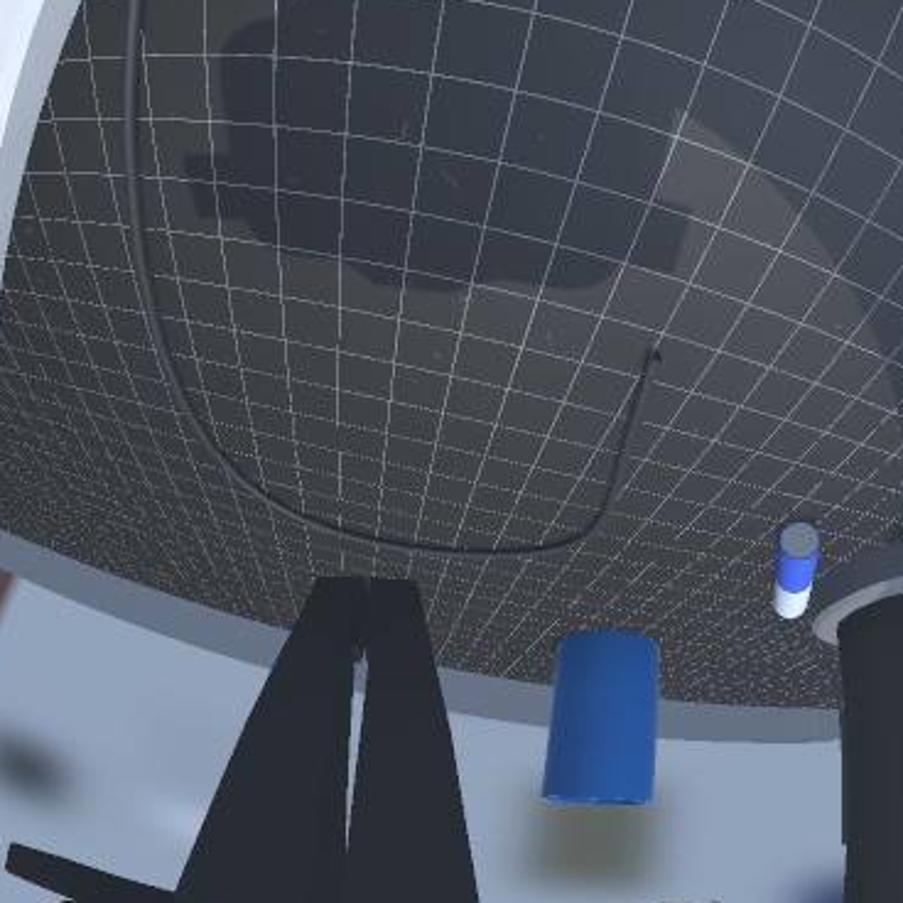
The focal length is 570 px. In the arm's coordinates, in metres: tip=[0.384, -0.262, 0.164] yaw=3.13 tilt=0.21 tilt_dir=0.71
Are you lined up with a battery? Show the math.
Battery: at (796, 568)
Spot straight below the gripper: (439, 324)
Error right in the image ≈ 0.151 m
Error up in the image ≈ -0.081 m
Image right, in the arm's axes = (cos(yaw), sin(yaw)) = (cos(3.13), sin(3.13)) = (-1.000, 0.012)
Image up, in the arm's axes = (-sin(yaw), cos(yaw)) = (-0.012, -1.000)
Move = error right * image right + error up * image up = 0.151 * (-1.000, 0.012) + (-0.081) * (-0.012, -1.000) = (-0.150, 0.083) m
New position = tip + move = (0.384, -0.262) + (-0.150, 0.083) = (0.234, -0.179) m
Length of the move = sqrt((-0.150)^2 + 0.083^2) = 0.171 m
Lined up (within 0.02 m)? 0.171 >= 0.02, so no
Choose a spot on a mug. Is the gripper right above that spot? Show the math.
Mug: at (604, 720)
Spot straight below the gripper: (439, 324)
Error right in the image ≈ 0.103 m
Error up in the image ≈ -0.214 m
Image right, in the arm's axes = (cos(yaw), sin(yaw)) = (cos(3.13), sin(3.13)) = (-1.000, 0.012)
Image up, in the arm's axes = (-sin(yaw), cos(yaw)) = (-0.012, -1.000)
Move = error right * image right + error up * image up = 0.103 * (-1.000, 0.012) + (-0.214) * (-0.012, -1.000) = (-0.100, 0.215) m
New position = tip + move = (0.384, -0.262) + (-0.100, 0.215) = (0.284, -0.047) m
Length of the move = sqrt((-0.100)^2 + 0.215^2) = 0.237 m
Lined up (within 0.02 m)? 0.237 >= 0.02, so no
